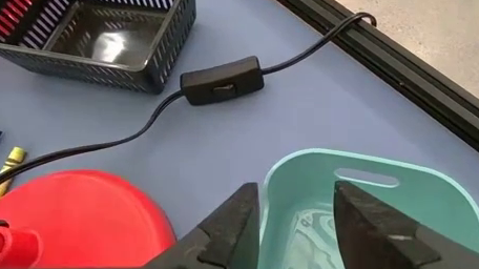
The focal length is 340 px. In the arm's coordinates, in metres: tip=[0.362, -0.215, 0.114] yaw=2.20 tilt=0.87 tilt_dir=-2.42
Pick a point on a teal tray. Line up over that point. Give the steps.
Teal tray: pixel (421, 199)
Going straight down, the gripper lands at: (303, 266)
Gap right in the picture ≈ 0.066 m
Gap up in the picture ≈ 0.028 m
Picture right, in the arm's axes = (cos(yaw), sin(yaw)) = (cos(2.20), sin(2.20)) = (-0.589, 0.808)
Picture up, in the arm's axes = (-sin(yaw), cos(yaw)) = (-0.808, -0.589)
Move = gap right * picture right + gap up * picture up = 0.066 * (-0.589, 0.808) + 0.028 * (-0.808, -0.589) = (-0.061, 0.037) m
Target = tip + move = (0.362, -0.215) + (-0.061, 0.037) = (0.301, -0.178) m
Distance to move = sqrt((-0.061)^2 + 0.037^2) = 0.071 m
Lined up already (within 0.02 m)? 0.071 >= 0.02, so no
